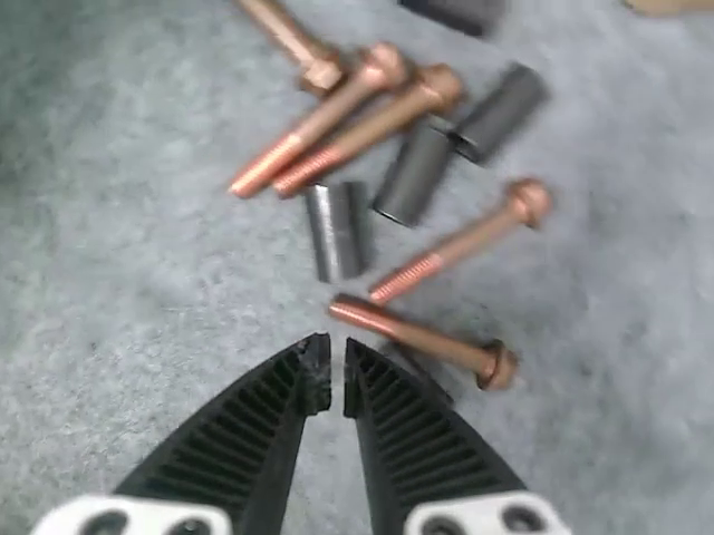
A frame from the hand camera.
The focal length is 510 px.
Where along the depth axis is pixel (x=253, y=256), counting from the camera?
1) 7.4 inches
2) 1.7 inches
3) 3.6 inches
1)
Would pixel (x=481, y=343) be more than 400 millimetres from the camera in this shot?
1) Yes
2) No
2)
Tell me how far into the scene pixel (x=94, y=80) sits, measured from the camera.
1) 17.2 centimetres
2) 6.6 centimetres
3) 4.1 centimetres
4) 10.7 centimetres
1)
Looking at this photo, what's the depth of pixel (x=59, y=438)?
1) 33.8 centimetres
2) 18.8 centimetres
2)
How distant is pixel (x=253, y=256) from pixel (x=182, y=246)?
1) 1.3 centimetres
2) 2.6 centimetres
2)
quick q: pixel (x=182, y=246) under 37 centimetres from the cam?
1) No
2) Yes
2)
